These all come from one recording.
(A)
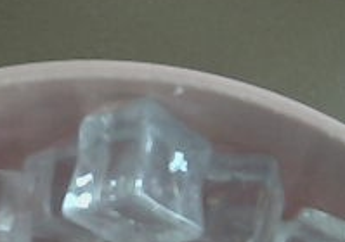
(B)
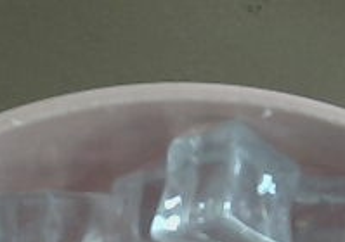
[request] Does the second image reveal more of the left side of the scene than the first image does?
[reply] yes
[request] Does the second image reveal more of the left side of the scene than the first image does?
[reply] yes
